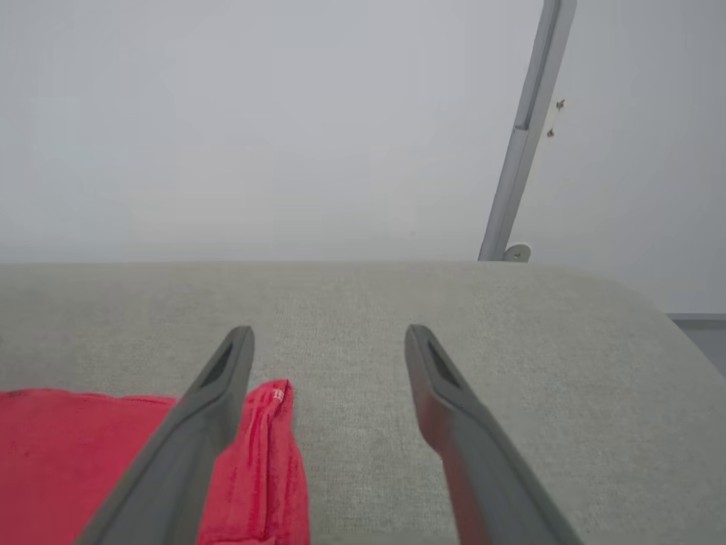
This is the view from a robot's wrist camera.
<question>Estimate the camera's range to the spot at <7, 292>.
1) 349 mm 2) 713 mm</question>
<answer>1) 349 mm</answer>
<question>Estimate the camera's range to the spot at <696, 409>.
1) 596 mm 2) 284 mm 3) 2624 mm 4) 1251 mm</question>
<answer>2) 284 mm</answer>
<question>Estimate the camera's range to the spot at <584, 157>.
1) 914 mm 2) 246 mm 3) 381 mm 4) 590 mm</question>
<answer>4) 590 mm</answer>
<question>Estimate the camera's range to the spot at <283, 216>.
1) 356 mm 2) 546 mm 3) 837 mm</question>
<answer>2) 546 mm</answer>
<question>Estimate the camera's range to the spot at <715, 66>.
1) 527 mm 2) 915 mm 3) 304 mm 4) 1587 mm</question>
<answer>1) 527 mm</answer>
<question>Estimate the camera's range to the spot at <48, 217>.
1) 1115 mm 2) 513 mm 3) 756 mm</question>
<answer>2) 513 mm</answer>
